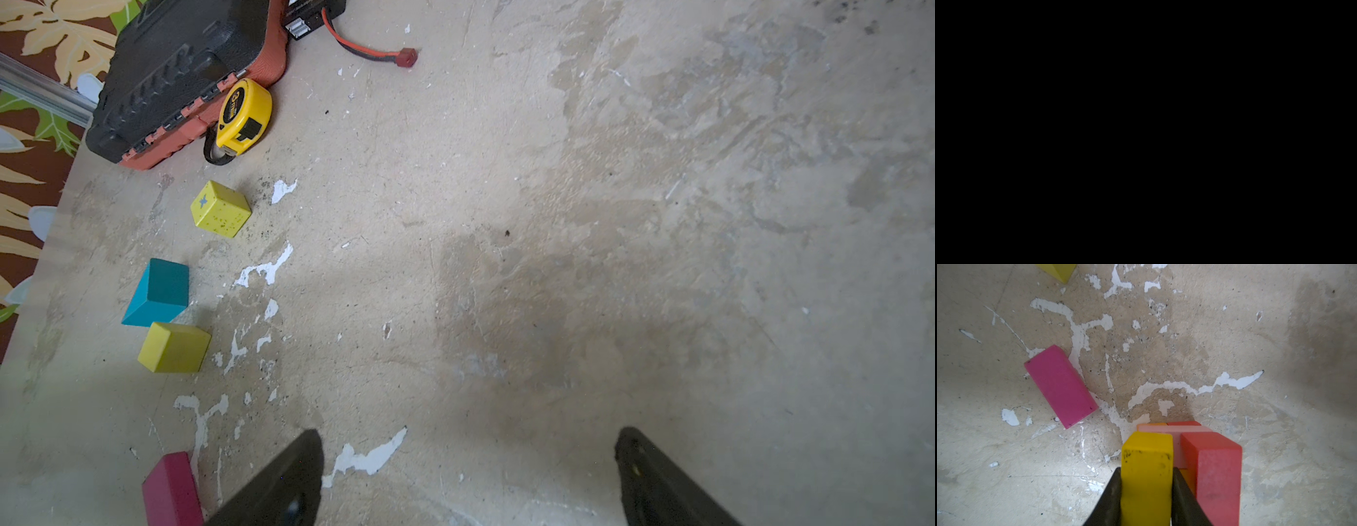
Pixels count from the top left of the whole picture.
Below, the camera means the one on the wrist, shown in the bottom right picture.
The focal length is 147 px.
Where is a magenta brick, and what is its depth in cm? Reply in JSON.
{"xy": [1061, 386], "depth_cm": 12.0}
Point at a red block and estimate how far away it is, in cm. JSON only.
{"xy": [1216, 468], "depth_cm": 8.8}
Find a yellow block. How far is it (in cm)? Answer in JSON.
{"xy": [1147, 449], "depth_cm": 7.7}
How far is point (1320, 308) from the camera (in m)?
0.157
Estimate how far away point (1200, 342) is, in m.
0.146
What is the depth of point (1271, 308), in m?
0.151
